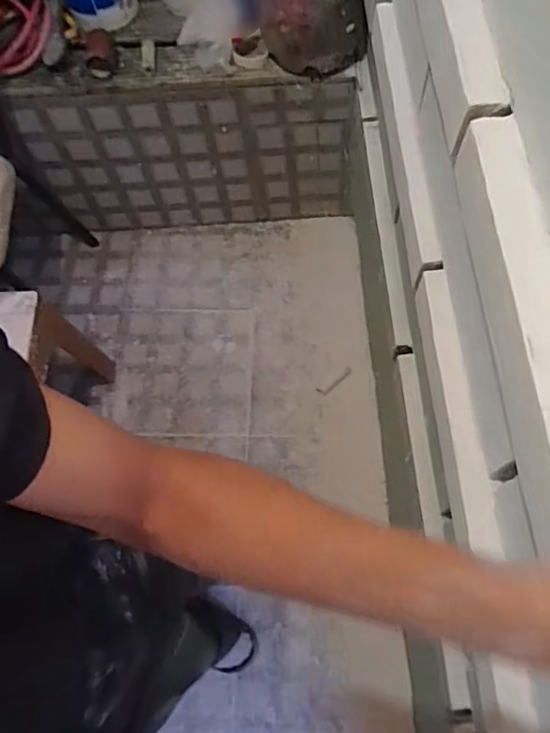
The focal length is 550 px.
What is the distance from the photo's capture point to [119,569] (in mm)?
510

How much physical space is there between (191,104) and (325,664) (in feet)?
4.59

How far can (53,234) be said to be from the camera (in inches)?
71.03

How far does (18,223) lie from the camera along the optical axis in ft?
5.85

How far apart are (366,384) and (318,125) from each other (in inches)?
28.06

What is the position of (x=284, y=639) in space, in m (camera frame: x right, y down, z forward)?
(0.034, 0.676, 1.354)

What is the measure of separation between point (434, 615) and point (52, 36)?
5.028 feet

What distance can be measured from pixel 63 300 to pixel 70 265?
0.13 m

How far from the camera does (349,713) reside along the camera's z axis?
1.25m

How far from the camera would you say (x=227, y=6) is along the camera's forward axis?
4.292 feet

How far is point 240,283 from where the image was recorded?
1.73 metres

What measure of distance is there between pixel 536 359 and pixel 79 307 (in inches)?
59.78

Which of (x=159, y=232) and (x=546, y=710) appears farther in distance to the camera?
(x=159, y=232)

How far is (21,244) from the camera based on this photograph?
1799mm

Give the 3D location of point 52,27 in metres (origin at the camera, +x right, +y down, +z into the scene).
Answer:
(-0.509, -0.796, 1.357)

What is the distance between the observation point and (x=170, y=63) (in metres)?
1.35

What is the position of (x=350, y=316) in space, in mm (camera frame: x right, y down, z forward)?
(244, -154, 1677)

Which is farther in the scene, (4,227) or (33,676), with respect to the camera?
(4,227)

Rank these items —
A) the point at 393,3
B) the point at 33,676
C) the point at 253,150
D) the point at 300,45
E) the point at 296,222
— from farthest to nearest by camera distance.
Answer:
the point at 296,222
the point at 253,150
the point at 300,45
the point at 393,3
the point at 33,676

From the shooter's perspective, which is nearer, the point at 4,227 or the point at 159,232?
the point at 4,227

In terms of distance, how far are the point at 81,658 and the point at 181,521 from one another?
0.625ft

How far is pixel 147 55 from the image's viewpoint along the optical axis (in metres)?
1.37

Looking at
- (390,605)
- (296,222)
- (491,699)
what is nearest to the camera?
(390,605)
